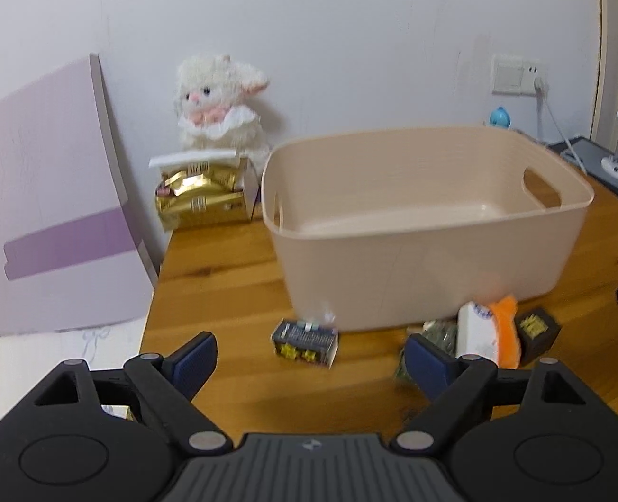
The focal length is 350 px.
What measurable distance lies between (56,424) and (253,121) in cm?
51.2

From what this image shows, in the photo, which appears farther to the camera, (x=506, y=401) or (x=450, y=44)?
(x=450, y=44)

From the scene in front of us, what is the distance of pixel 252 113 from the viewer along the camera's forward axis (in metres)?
0.51

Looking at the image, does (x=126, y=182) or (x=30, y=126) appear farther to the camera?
(x=126, y=182)

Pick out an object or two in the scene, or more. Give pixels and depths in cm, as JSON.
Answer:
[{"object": "white packet", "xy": [477, 333], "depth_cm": 23.9}, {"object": "orange cloth", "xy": [506, 330], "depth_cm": 23.8}, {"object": "wooden table", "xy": [226, 276], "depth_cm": 38.8}, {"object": "white plush lamb", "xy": [217, 105], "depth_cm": 48.9}, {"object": "purple board", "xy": [27, 228], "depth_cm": 54.4}, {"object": "beige plastic bin", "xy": [430, 247], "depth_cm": 22.8}]

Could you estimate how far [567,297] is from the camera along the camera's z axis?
0.29m

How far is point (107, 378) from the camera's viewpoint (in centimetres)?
8.6

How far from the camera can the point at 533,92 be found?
63.4 cm

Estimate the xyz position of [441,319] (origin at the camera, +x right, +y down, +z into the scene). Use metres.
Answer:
(0.114, 0.059, 0.286)

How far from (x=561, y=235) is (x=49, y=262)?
0.81 meters

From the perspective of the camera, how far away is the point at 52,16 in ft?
1.34

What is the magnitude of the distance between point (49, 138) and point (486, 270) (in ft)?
2.25

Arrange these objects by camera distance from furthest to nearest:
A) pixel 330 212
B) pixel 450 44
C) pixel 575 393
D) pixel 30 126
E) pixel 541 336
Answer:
pixel 450 44
pixel 30 126
pixel 330 212
pixel 541 336
pixel 575 393

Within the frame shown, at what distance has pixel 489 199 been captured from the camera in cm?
41.1

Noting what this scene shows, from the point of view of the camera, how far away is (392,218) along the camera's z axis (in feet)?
1.39

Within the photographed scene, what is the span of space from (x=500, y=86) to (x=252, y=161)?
55.6 centimetres

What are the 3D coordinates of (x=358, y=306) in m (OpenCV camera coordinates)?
(0.038, 0.043, 0.269)

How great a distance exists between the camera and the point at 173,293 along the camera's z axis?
375 millimetres
